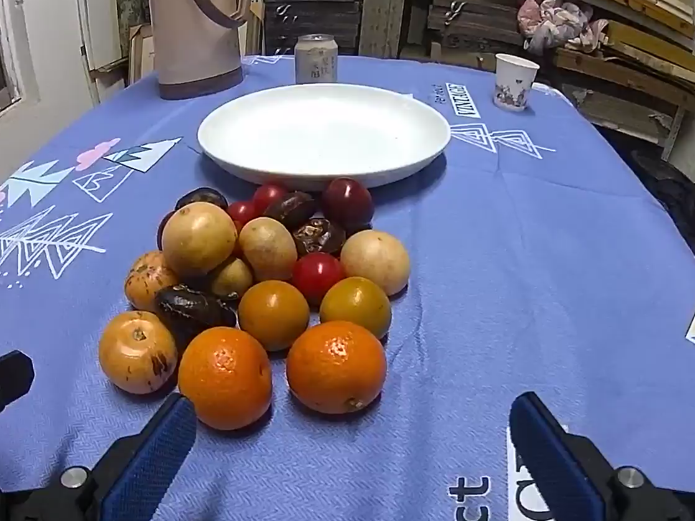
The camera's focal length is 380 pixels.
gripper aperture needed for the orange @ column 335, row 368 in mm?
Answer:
45 millimetres
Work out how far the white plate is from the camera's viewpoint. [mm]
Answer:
396 millimetres
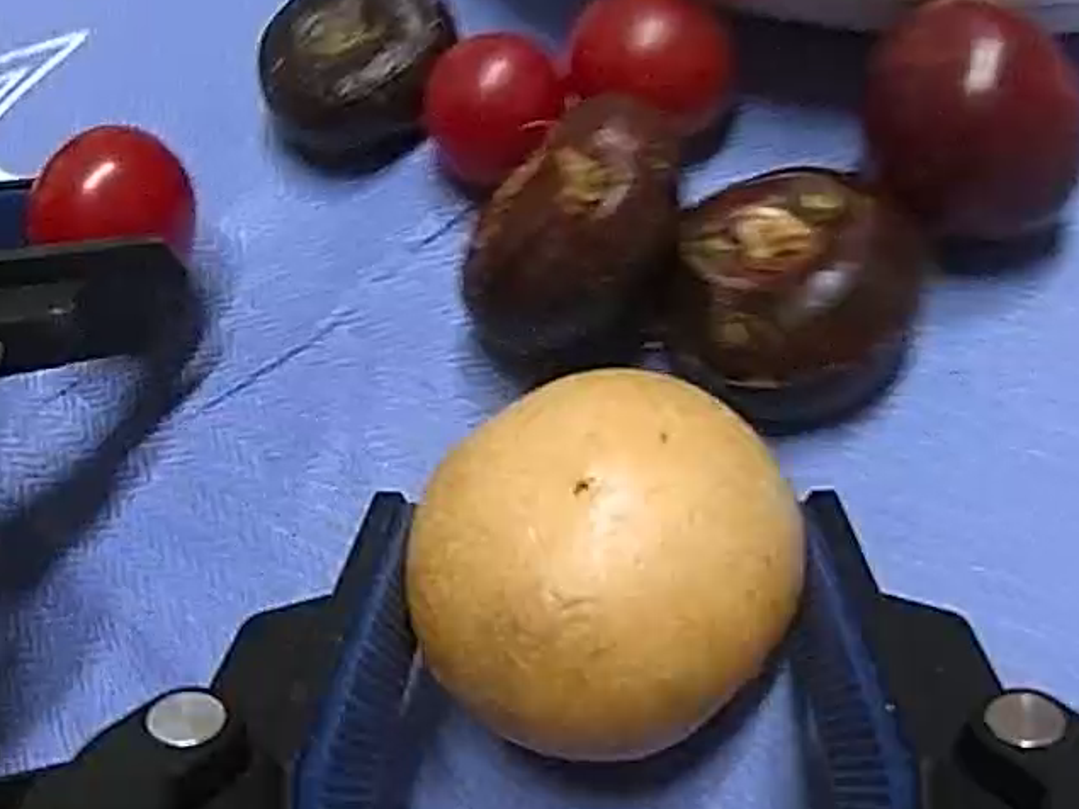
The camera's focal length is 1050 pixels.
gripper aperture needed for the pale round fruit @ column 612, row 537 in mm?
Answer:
43 millimetres
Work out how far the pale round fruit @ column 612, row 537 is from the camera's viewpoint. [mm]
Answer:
100 millimetres
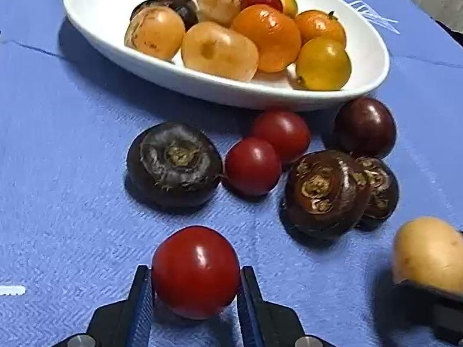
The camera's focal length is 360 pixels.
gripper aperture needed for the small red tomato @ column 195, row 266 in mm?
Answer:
29 millimetres
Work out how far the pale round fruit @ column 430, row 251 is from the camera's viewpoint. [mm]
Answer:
123 millimetres
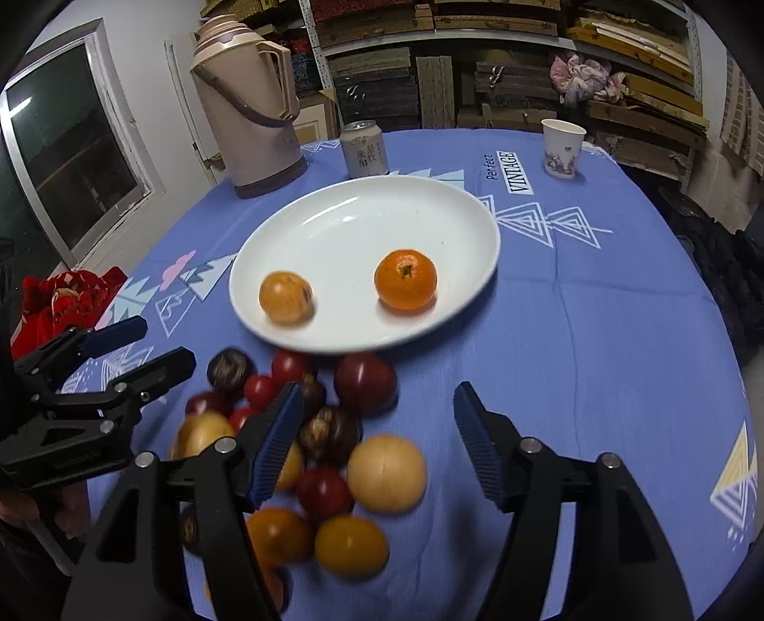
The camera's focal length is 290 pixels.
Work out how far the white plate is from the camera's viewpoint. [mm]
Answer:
326 millimetres
